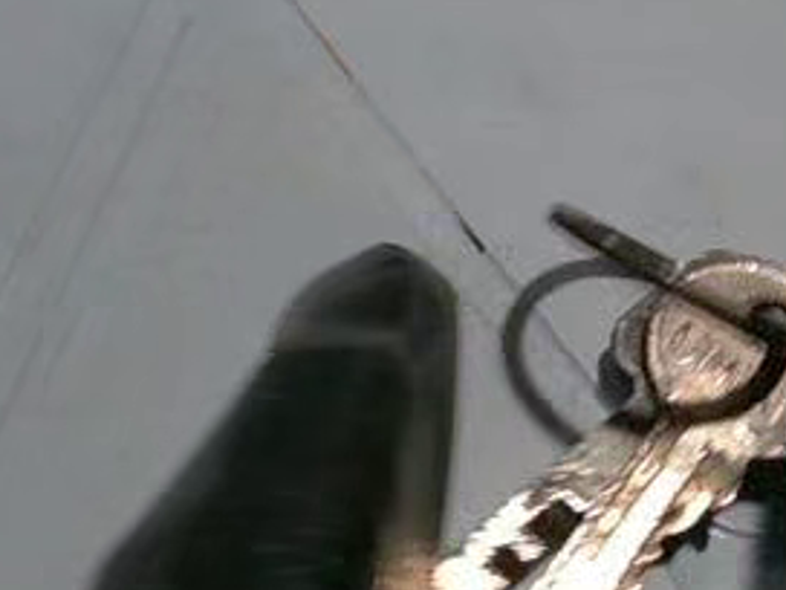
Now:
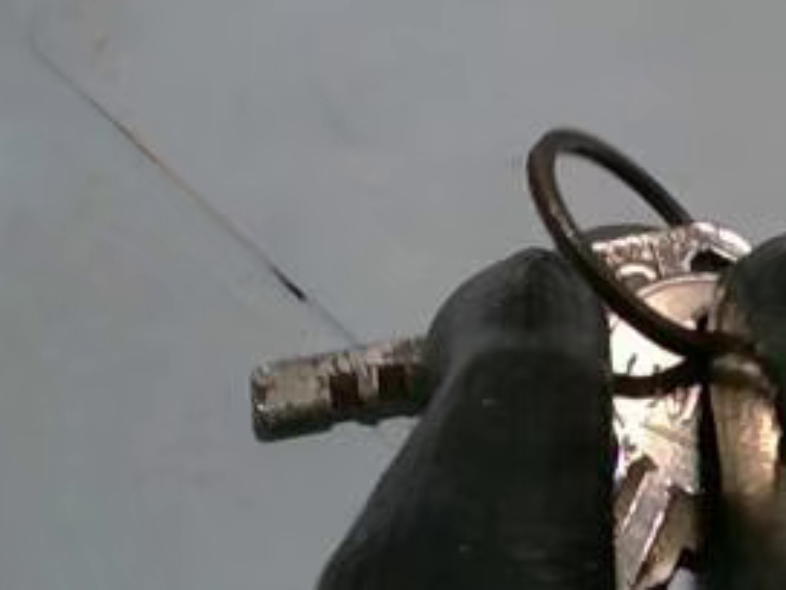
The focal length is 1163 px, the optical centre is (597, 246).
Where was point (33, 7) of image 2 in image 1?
out of view
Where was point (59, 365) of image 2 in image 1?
[244, 256]
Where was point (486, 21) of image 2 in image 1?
[680, 26]
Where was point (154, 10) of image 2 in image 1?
out of view
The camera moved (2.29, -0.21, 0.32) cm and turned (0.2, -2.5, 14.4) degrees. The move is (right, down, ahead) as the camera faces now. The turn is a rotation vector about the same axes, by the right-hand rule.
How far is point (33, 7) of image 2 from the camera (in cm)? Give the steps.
In image 1: out of view, so can't triangulate
Depth by eye ≈ 14.5 cm
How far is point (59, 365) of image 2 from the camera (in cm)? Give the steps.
In image 1: (244, 256)
Lens distortion: small
Corrected for the turn = (244, 256) rotated by (-0.2, 2.5, -14.4) degrees = (312, 340)
Shift in x = 312 - 59 = 253 px
Pixels from centre = 312 - 597 = -285 px
Depth = (focal length · move right - pixels from centre · move ahead) / shift = (1163 · 2.29 - (-285) · 0.32) / 253 = (2663.27 - (-91.2)) / 253 = 2754.47 / 253 = 10.9 cm
